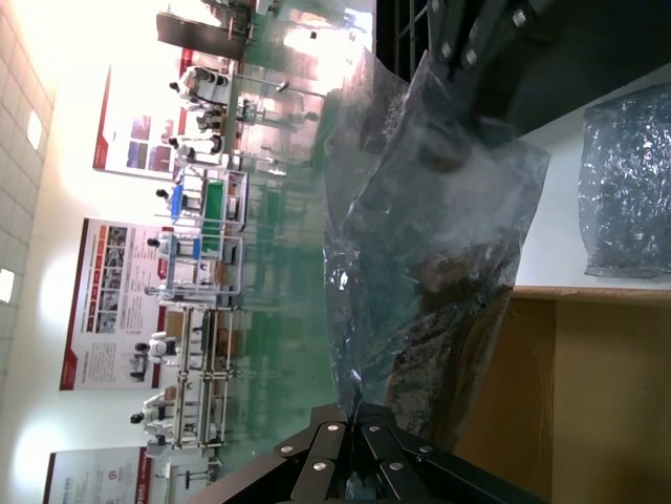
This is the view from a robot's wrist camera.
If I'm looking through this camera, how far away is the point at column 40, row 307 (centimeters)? Depth: 550.9cm.
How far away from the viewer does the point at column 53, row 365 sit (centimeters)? The depth is 553.5cm.
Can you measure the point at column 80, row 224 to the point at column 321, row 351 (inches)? About 182.1in.
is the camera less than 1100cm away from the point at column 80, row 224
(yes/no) Yes.
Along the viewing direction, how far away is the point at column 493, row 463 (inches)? Depth: 15.4in.
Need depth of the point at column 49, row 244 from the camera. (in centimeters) I'd say 565.6cm.
